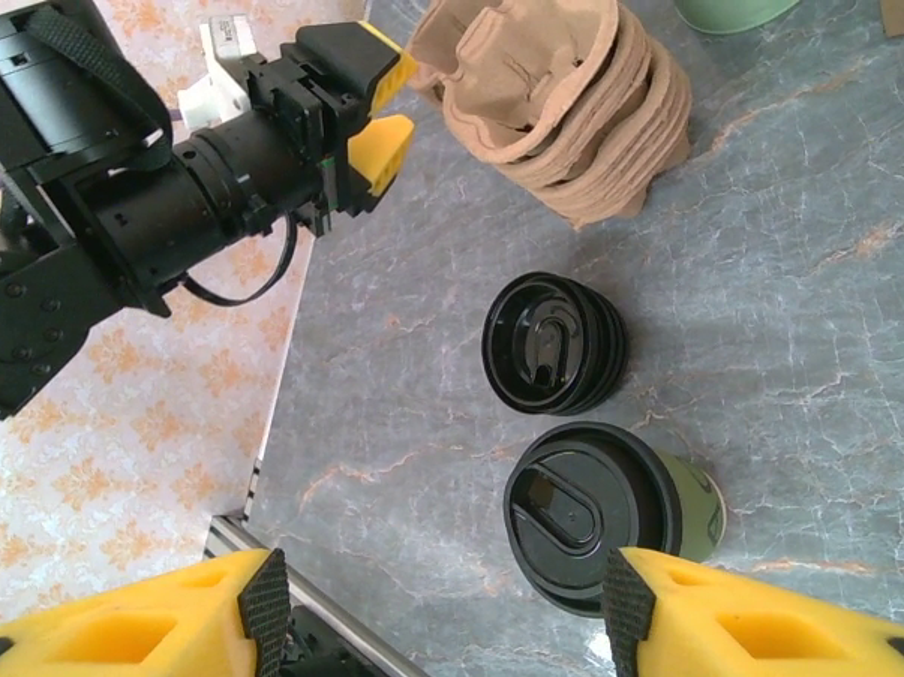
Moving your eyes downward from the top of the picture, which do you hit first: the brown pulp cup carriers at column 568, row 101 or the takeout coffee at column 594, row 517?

the brown pulp cup carriers

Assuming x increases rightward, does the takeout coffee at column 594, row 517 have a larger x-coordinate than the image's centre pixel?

yes

